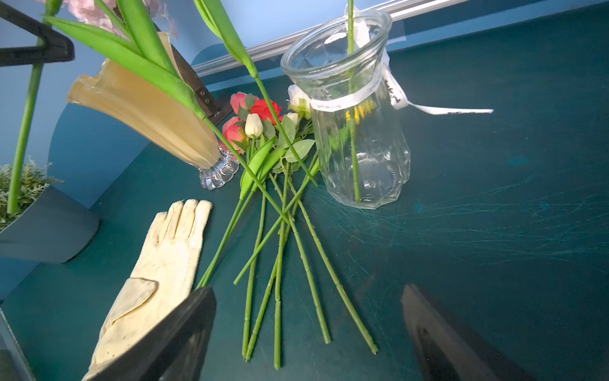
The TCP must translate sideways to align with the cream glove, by 224 mm left.
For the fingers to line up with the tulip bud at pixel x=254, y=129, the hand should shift 96 mm left.
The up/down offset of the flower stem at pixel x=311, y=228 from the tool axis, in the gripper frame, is 93 mm down.
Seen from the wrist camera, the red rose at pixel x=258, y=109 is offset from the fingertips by 95 mm left.
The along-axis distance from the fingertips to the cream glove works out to 157 mm.
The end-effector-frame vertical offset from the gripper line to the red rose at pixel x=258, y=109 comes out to 18 mm up.
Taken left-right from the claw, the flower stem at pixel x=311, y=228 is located 9 mm right.
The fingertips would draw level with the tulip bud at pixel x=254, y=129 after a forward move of 336 mm.
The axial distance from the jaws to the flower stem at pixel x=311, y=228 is 170 mm.
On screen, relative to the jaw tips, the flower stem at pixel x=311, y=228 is higher.
